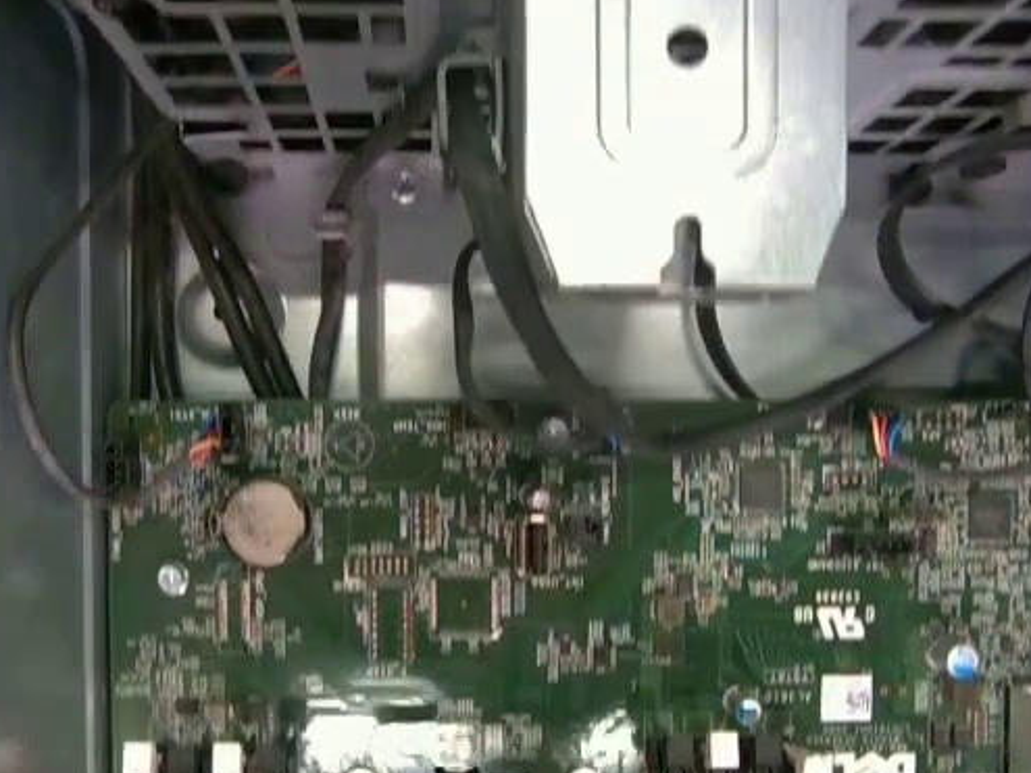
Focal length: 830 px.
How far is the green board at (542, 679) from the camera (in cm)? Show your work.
Real size ≈ 22.7 cm
Edges: (111, 661), (1004, 699)
Apparent size = √((1004 − 111)² + (699 − 661)²) = 894 px
Depth = focal length × real size ÷ apparent size = 830 × 22.7 ÷ 894 = 21.1 cm
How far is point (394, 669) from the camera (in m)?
0.21
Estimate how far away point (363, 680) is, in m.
0.21
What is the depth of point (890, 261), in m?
0.19
